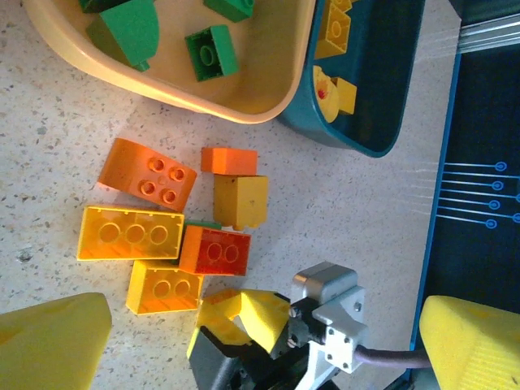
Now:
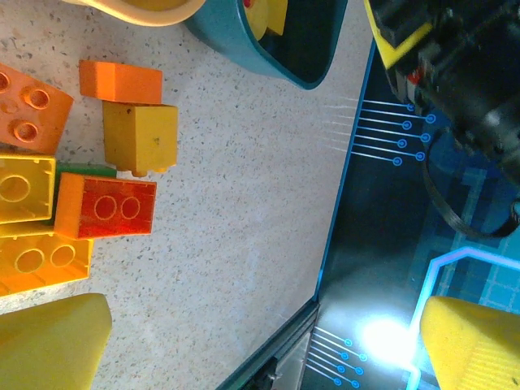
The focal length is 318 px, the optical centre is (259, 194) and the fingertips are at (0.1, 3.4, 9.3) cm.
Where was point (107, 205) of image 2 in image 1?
[215, 250]
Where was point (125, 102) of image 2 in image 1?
[231, 174]
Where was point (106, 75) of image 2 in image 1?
[219, 156]
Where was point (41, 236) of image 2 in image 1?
[170, 271]
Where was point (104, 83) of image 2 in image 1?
[217, 162]
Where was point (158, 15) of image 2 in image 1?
[255, 116]
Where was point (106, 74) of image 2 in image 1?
[219, 155]
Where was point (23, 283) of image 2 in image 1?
[156, 307]
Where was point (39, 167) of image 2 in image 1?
[174, 221]
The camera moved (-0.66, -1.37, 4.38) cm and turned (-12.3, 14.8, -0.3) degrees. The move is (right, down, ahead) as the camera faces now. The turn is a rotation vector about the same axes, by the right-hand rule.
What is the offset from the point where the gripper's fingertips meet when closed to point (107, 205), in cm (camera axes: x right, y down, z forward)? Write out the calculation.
In image 1: (215, 250)
Lens distortion: small
Corrected for the turn = (215, 250) rotated by (12.3, -14.8, 0.3) degrees = (127, 182)
Parallax in y = 182 - 205 = -23 px
Pixels from centre = 182 - 194 = -12 px
Depth = (focal length · move down - pixels from centre · move ahead) / parallax = (318 · (-1.37) - (-12) · 4.38) / (-23) = (-435.66 - (-52.56)) / (-23) = -383.1 / (-23) = 16.7 cm
Right of the camera = (x - centre x) · depth / focal length = (107 - 259) · 16.7 / 318 = -8.0 cm
Down from the camera = (y - centre y) · depth / focal length = (205 - 194) · 16.7 / 318 = 0.6 cm
Offset = (right, down, depth) - fingertips = (-8.0, 0.6, 16.7) - (0.1, 3.4, 9.3) = (-8.1, -2.8, 7.4) cm
Would closing now pinch that exact spot? no
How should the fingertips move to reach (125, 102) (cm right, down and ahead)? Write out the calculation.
In image 1: (231, 174)
Lens distortion: small, but there's too little parallax to triangulate reliably
Estimated depth ≈ 17.6 cm
Right of the camera = (x - centre x) · depth / focal length = (125 - 259) · 17.6 / 318 = -7.4 cm
Down from the camera = (y - centre y) · depth / focal length = (102 - 194) · 17.6 / 318 = -5.1 cm
Offset = (right, down, depth) - fingertips = (-7.4, -5.1, 17.6) - (0.1, 3.4, 9.3) = (-7.5, -8.5, 8.3) cm
Would closing now pinch that exact spot? no
